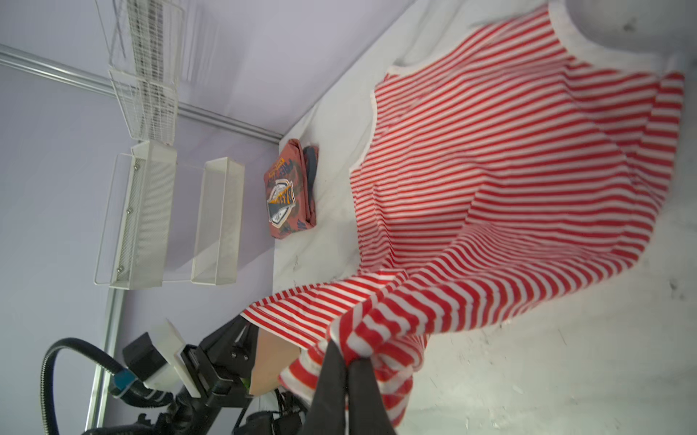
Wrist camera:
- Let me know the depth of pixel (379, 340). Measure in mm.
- 90 millimetres.
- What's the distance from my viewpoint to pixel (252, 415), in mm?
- 505 millimetres.
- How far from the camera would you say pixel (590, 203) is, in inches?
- 8.2 inches.
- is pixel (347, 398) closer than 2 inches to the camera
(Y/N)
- N.
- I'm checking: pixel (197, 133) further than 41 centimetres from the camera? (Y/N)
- Y.
